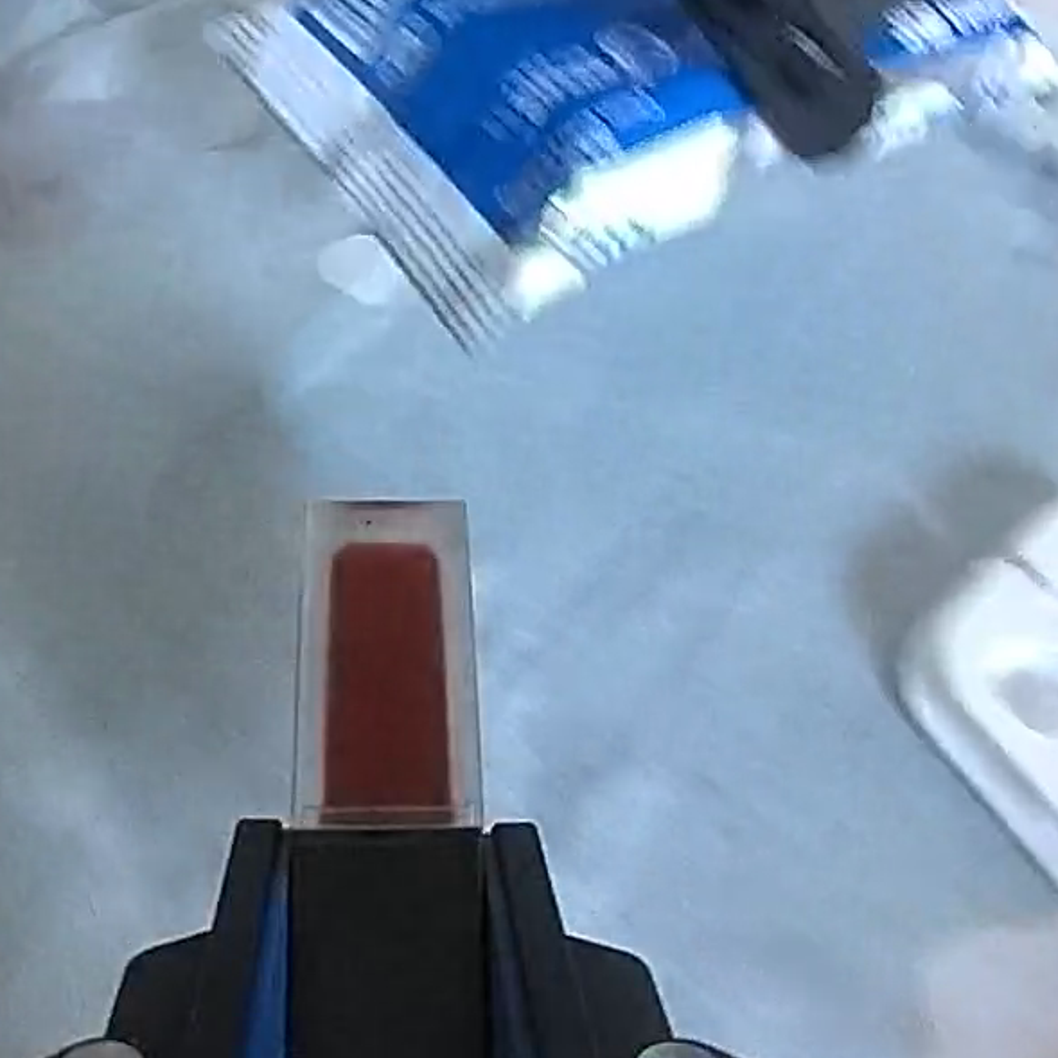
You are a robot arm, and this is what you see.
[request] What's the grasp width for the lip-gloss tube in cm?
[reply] 1.9 cm
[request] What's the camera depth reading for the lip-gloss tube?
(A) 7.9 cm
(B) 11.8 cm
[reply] (B)
